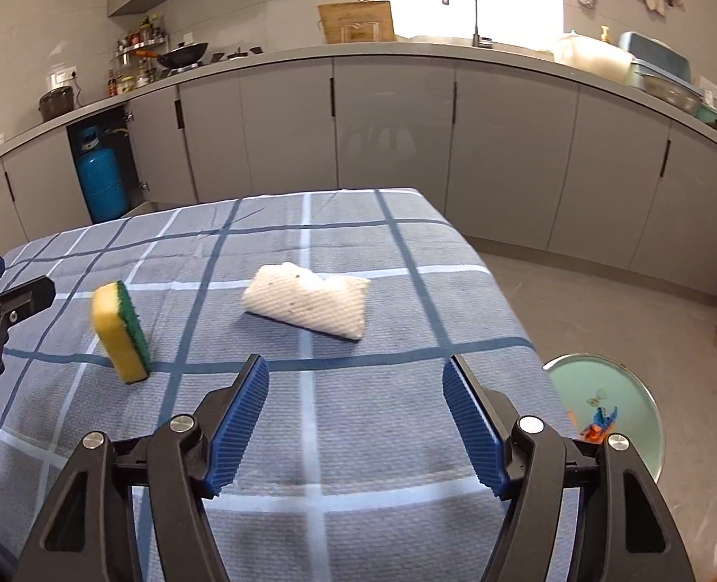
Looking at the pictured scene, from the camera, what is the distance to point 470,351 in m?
0.235

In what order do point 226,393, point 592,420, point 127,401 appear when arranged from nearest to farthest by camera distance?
point 226,393 < point 127,401 < point 592,420

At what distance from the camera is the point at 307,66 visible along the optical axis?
3.178 feet

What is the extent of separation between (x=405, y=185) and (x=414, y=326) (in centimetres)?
99.6

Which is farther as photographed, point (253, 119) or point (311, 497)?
point (253, 119)

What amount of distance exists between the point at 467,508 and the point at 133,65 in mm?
2683

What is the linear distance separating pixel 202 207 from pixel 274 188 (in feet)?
3.146

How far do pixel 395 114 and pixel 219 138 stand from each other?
806 millimetres

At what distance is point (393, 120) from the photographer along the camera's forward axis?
101.3 cm

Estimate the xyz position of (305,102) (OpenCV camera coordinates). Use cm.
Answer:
(-19.8, -70.3, 106.3)

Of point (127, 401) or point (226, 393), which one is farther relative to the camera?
point (127, 401)

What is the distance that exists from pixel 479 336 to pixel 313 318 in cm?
13.2

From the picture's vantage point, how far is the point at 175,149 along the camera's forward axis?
135.7cm

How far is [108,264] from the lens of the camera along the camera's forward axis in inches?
13.48

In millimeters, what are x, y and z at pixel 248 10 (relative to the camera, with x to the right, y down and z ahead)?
(-633, -1614, 1282)

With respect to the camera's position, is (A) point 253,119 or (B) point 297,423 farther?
(A) point 253,119

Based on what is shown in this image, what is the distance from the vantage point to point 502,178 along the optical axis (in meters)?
1.012

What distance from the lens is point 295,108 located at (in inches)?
42.75

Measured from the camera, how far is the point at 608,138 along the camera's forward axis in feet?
2.522

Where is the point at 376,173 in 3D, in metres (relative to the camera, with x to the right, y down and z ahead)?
(0.068, -0.436, 1.161)

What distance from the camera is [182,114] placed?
1.228 m

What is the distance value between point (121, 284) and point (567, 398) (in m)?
0.540

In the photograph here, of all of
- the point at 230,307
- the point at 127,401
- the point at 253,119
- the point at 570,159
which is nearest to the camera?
the point at 127,401
